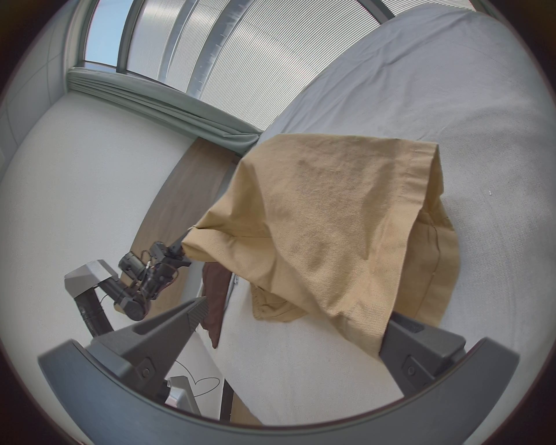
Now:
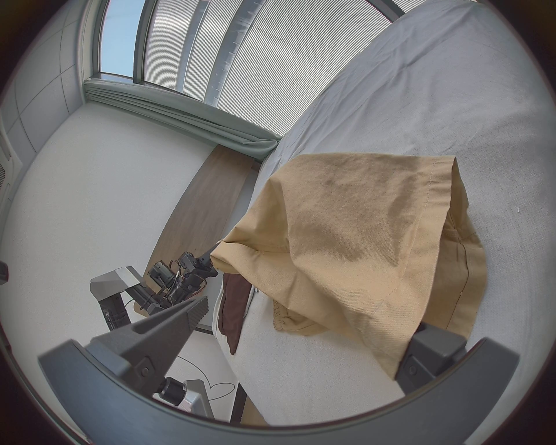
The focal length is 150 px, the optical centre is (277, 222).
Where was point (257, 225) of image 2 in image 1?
[232, 210]
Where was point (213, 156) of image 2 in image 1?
[193, 148]
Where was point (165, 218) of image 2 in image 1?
[143, 213]
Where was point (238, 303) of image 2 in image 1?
[218, 296]
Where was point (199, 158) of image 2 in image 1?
[179, 150]
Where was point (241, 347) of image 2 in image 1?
[223, 340]
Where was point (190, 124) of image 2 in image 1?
[171, 116]
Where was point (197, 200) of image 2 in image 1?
[175, 194]
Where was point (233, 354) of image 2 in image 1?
[215, 347]
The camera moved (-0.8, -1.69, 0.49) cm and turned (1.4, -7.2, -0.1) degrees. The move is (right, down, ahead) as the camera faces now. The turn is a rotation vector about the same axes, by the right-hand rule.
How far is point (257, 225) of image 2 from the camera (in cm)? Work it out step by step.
Same point in image 1: (232, 210)
Lens distortion: small
With the camera's turn undone = (232, 210) rotated by (-1.4, 7.2, 0.1) degrees = (252, 214)
Shift in y = 214 - 225 = -11 px
Pixels from centre = 214 - 222 = -8 px
Depth = (focal length * move down - pixels from centre * move ahead) / shift = (150 * (-1.69) - (-8) * 0.49) / (-11) = (-253.5 - (-3.92)) / (-11) = -249.58 / (-11) = 22.7 cm
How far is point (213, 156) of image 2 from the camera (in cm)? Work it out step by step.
Same point in image 1: (193, 148)
Lens distortion: too large to triangulate
Depth by eye: about 121.3 cm
